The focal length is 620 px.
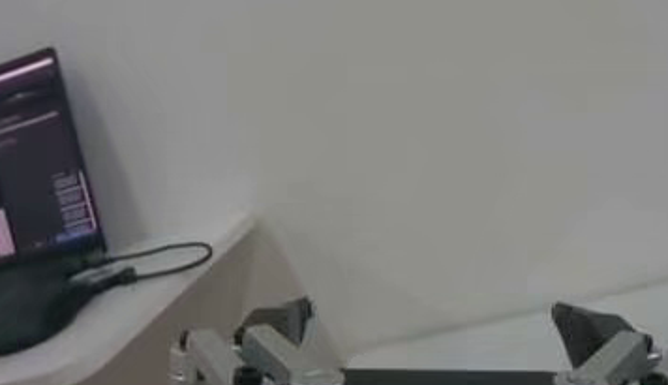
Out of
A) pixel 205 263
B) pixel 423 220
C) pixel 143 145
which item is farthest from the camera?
pixel 143 145

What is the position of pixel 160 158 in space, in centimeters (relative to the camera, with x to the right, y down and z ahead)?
(-20.9, -4.2, 78.4)

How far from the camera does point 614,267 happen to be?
0.678 meters

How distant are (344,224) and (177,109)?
0.243 m

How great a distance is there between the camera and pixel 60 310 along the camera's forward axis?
0.561 m

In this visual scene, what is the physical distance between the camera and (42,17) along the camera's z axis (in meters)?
0.777

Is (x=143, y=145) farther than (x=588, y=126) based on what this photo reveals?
Yes

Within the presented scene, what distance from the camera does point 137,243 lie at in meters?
0.798

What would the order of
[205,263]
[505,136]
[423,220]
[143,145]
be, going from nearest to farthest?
[205,263]
[505,136]
[423,220]
[143,145]

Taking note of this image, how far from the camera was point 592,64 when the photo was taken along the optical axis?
2.079 feet

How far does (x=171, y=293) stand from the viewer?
1.884ft

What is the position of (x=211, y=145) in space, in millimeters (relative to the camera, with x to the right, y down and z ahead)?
(-145, -57, 764)

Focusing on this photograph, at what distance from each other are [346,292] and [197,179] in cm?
22.7

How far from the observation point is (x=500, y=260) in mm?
710

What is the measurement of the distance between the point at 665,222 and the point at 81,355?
0.584 metres

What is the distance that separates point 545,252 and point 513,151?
0.125m

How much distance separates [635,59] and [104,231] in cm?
67.2

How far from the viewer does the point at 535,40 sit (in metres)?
0.642

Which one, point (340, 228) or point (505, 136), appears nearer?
point (505, 136)

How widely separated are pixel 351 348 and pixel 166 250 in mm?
257

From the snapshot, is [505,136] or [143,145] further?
[143,145]

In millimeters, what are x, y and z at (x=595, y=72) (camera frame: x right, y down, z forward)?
(284, -130, 634)

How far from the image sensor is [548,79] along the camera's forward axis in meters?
0.649
